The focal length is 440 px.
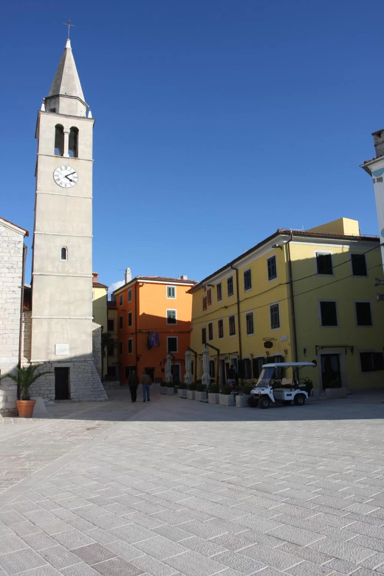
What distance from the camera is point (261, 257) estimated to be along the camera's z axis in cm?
2611

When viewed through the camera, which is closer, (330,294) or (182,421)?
(182,421)

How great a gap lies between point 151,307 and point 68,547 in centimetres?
3820

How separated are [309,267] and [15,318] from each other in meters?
15.0

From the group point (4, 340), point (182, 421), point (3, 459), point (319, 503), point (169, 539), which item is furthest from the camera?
point (4, 340)

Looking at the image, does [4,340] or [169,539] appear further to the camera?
[4,340]

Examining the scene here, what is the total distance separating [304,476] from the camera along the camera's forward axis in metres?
6.16

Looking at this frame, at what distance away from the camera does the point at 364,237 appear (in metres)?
24.9

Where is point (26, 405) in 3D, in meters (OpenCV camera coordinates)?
(-6.54, 4.64, 17.53)

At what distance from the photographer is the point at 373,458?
277 inches

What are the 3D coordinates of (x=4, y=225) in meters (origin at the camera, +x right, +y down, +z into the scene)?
(-8.93, -2.99, 21.17)

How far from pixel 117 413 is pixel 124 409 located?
137 centimetres

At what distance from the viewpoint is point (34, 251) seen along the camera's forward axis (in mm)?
25828

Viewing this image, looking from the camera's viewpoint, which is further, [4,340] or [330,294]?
[330,294]

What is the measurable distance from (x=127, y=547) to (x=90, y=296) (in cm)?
2309

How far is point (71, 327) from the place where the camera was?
25.6 metres

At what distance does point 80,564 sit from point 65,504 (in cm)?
197

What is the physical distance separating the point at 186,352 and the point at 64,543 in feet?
77.5

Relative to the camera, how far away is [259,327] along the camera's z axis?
2605 centimetres

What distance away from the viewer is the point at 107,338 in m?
43.4

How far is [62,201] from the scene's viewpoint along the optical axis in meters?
26.9

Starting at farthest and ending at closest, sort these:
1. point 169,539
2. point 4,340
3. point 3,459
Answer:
point 4,340, point 3,459, point 169,539

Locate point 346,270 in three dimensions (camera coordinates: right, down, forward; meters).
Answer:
(8.53, -0.95, 24.61)
